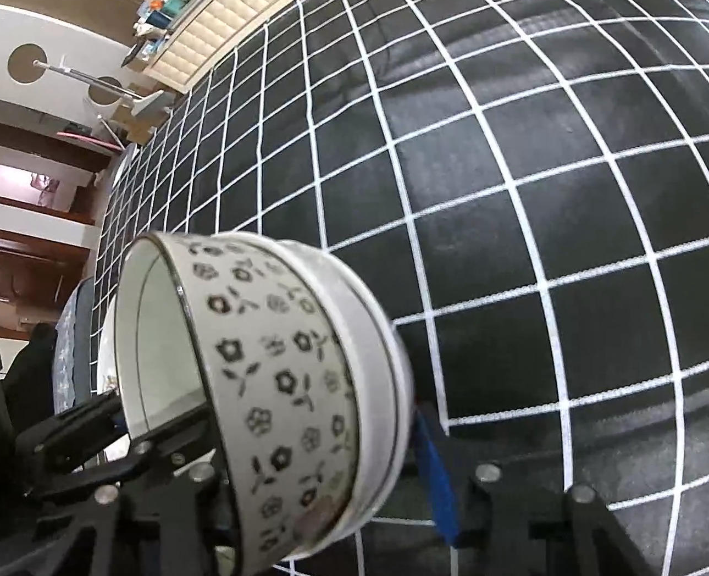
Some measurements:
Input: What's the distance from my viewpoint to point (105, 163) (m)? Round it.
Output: 2.75 m
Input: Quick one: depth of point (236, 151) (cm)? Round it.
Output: 27 cm
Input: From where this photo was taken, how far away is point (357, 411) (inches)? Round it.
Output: 3 in
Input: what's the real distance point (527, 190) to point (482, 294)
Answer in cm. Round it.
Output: 5 cm
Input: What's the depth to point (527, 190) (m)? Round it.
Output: 0.13 m
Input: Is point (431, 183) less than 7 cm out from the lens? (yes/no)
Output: no
